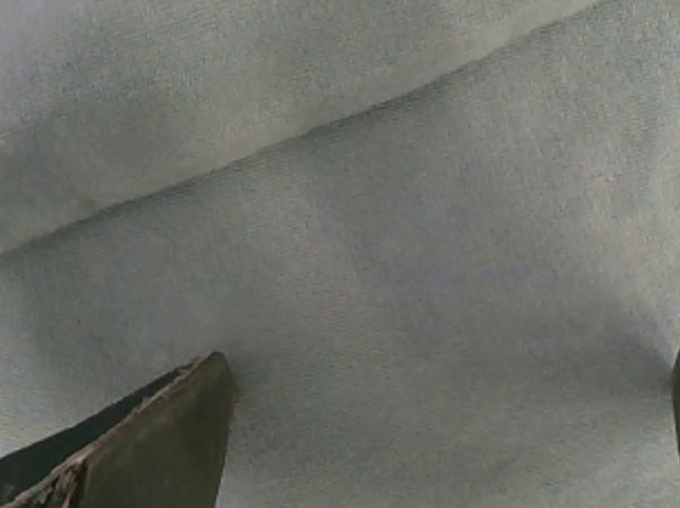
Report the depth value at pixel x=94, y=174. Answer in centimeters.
14.9 centimeters.
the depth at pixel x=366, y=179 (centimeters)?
14.8 centimeters.
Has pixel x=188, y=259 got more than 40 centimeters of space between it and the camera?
No.
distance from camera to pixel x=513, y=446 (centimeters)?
16.1 centimeters.
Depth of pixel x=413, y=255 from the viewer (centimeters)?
15.2 centimeters.
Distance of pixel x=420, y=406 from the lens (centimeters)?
15.9 centimeters.
